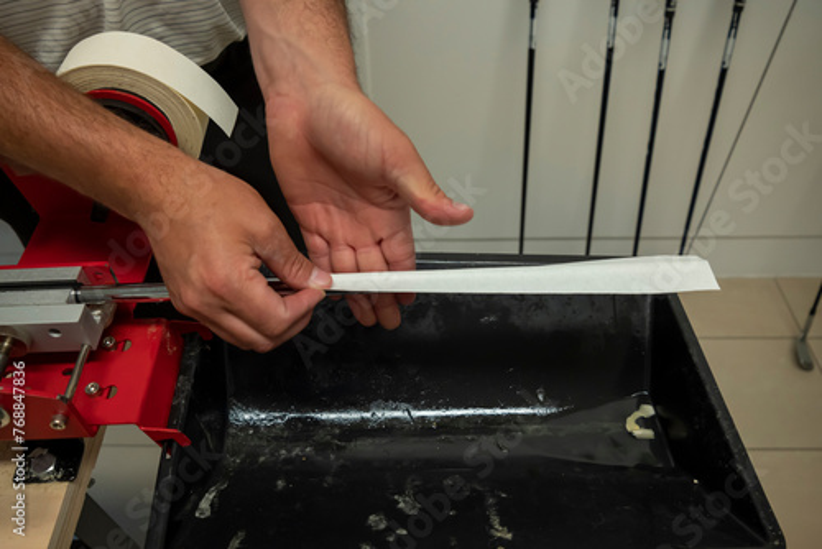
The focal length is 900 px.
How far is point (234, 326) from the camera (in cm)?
63.7
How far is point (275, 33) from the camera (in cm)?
72.9
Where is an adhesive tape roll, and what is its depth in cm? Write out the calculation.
Position in the image: (152, 83)
Edge pixels: (74, 46), (234, 120)
Apparent size = √((234 - 74)² + (120 - 46)²) = 176 px
Real size ≈ 13.1 cm
Distance = focal length × real size / apparent size = 900 × 13.1 / 176 = 67.0 cm
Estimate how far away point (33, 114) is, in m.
0.62
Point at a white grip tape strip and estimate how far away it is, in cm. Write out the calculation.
Position in the image: (548, 280)
Edge pixels: (331, 286), (712, 273)
Apparent size = √((712 - 331)² + (286 - 273)²) = 381 px
Real size ≈ 27.9 cm
Distance = focal length × real size / apparent size = 900 × 27.9 / 381 = 65.9 cm
